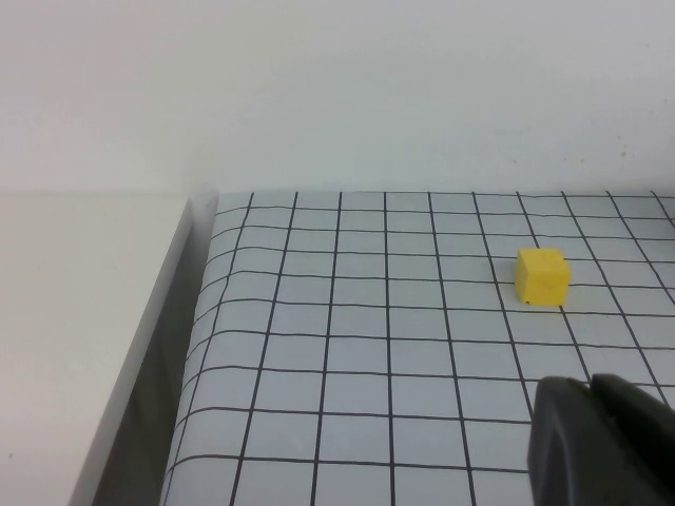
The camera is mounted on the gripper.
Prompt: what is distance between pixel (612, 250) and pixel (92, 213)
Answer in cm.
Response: 50 centimeters

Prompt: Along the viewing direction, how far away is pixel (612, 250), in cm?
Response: 58 centimeters

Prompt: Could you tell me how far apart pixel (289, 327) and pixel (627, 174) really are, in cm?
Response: 40 centimeters

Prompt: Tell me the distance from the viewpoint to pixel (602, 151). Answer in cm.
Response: 65 centimeters

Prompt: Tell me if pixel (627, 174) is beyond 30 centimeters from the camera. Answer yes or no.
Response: yes

